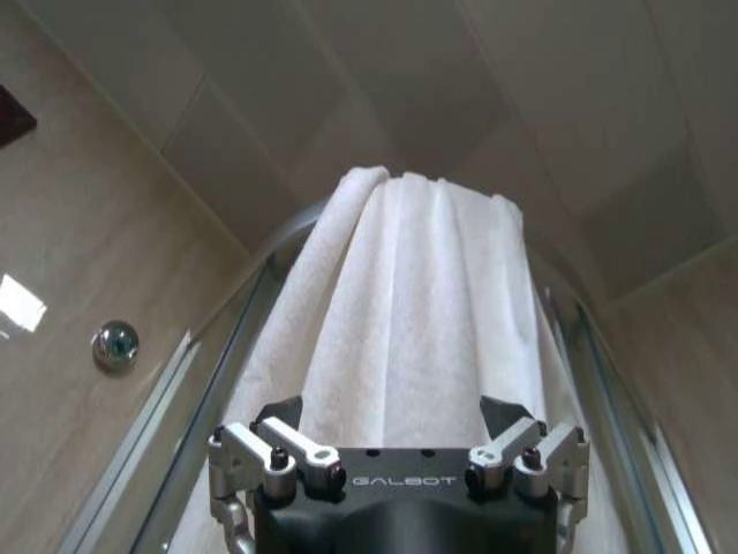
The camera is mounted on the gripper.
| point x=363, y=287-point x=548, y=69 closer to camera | point x=363, y=287 |
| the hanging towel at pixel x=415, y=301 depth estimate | 18.1 inches |
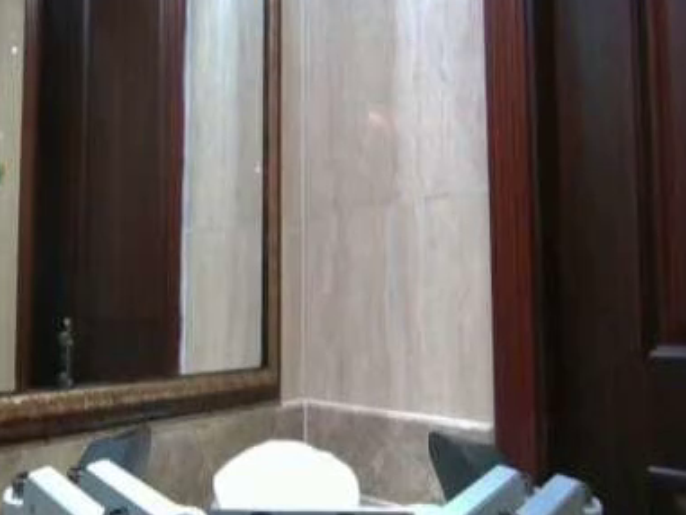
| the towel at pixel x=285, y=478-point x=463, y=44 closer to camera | the towel at pixel x=285, y=478 |
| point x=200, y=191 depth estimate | 53.2 inches |
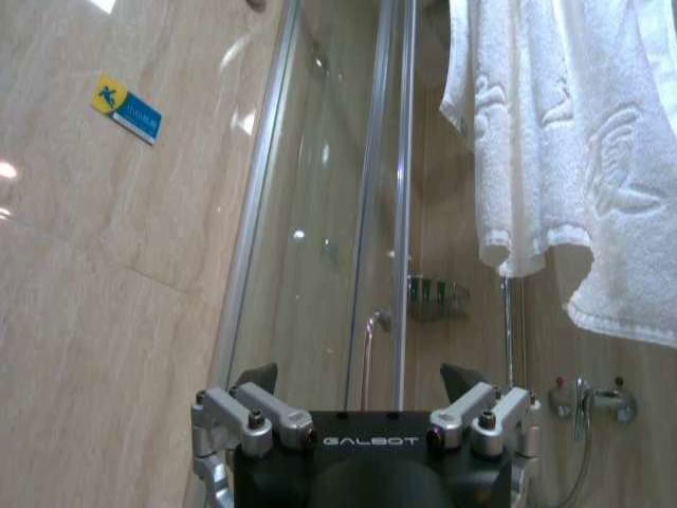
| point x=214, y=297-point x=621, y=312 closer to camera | point x=621, y=312 |
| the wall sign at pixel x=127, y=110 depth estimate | 27.9 inches |
